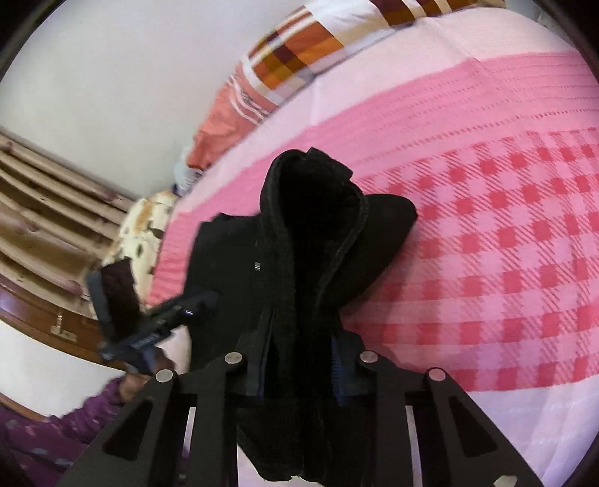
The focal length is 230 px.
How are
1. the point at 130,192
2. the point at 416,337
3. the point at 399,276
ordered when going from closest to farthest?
the point at 416,337
the point at 399,276
the point at 130,192

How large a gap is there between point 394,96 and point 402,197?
5.86 inches

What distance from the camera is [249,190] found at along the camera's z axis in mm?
351

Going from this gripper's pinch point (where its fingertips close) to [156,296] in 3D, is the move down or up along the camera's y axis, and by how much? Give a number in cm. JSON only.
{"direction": "down", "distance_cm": 8.3}

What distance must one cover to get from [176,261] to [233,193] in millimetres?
261

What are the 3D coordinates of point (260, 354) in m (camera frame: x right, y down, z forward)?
(-0.014, 0.038, 0.082)

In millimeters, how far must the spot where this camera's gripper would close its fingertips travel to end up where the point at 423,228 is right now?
98

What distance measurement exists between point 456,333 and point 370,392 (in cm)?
7.3

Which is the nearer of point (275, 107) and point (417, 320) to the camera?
point (417, 320)

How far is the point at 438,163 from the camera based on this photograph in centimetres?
13.9

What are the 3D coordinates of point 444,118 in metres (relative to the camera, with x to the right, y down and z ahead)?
(0.126, -0.116, 0.143)

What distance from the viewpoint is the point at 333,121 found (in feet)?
0.844

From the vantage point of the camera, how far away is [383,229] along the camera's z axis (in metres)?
0.135

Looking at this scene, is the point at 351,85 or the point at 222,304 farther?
the point at 351,85

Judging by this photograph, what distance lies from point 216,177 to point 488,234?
56.9 centimetres

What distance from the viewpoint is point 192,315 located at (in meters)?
0.226

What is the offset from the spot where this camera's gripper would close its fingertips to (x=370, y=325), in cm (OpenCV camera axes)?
(4.6, 0.9, 1.0)

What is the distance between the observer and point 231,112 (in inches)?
17.86

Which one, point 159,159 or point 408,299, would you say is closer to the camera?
point 408,299

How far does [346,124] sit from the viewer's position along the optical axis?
0.235 metres

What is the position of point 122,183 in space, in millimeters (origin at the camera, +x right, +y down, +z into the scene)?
(-971, -393, 961)

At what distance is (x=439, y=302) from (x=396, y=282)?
32 millimetres

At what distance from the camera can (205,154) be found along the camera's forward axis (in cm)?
60.0

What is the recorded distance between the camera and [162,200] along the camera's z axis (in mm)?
763

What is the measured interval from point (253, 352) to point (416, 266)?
10.8 centimetres

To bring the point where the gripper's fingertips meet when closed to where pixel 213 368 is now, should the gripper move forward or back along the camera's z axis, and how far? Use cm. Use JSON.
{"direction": "back", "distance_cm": 5.9}

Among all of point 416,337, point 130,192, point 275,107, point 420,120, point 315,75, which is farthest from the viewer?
point 130,192
